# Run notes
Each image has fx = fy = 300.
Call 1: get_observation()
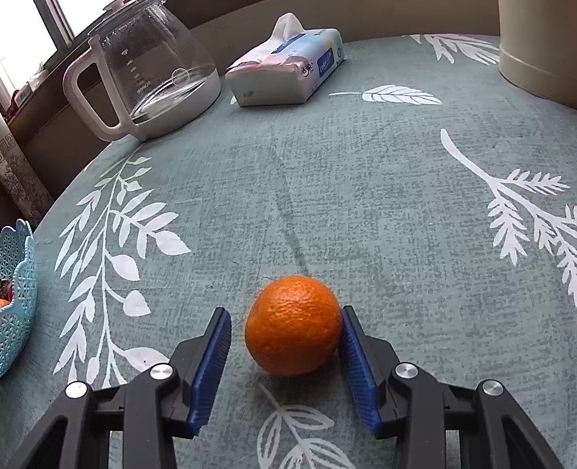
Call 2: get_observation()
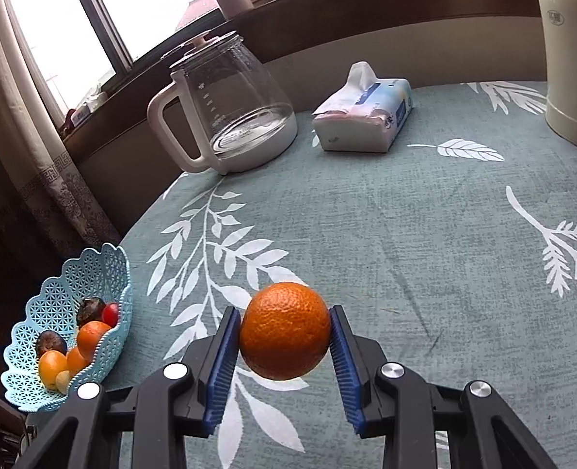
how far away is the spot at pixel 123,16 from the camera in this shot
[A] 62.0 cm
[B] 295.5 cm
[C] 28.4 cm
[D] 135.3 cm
[A]

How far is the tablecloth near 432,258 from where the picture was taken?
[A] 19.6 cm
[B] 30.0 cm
[A]

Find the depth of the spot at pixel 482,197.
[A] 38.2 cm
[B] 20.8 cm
[B]

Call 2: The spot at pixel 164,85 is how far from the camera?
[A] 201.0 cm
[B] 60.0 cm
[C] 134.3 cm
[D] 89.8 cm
[B]

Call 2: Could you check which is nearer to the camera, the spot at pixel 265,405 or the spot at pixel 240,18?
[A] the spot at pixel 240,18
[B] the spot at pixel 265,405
[B]

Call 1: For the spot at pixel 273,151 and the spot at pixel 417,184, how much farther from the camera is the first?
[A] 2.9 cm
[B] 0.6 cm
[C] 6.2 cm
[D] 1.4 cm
[C]

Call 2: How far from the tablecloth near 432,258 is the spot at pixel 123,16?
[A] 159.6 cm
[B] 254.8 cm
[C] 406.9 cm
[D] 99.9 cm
[D]

